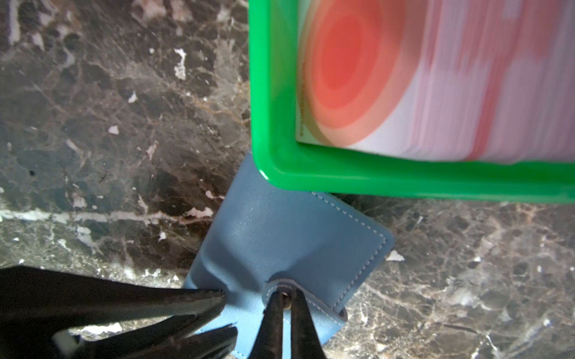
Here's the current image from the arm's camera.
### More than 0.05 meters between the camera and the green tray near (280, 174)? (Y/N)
Y.

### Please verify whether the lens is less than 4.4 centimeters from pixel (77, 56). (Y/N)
N.

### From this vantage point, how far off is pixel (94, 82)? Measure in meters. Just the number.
0.103

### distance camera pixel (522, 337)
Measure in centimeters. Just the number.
10.8

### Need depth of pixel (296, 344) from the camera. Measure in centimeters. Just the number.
6.4

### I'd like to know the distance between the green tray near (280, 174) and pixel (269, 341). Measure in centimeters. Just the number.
5.0

